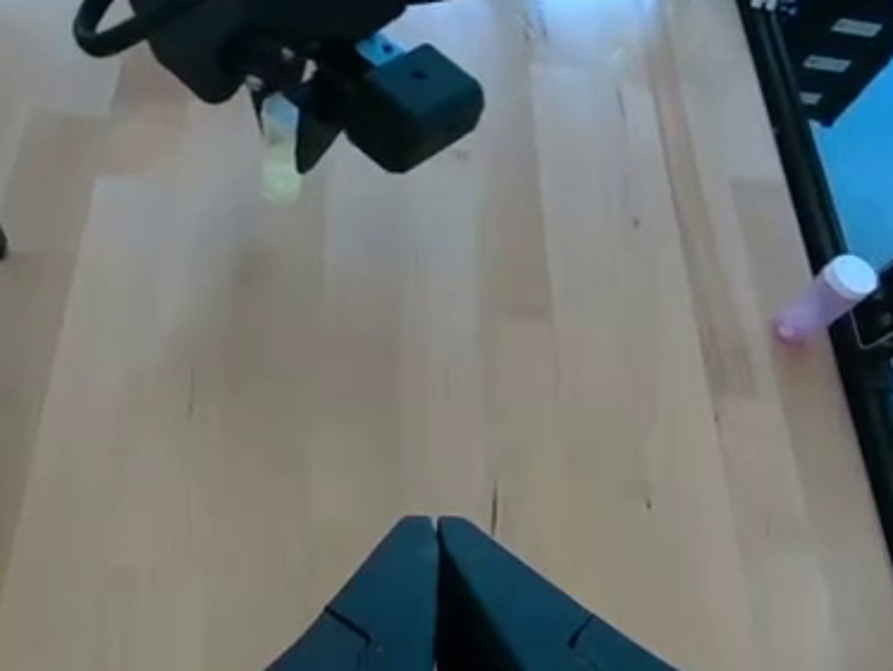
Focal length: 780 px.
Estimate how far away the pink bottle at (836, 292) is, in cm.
44.6
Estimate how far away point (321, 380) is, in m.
0.431
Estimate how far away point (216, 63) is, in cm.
30.8
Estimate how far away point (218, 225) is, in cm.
46.5
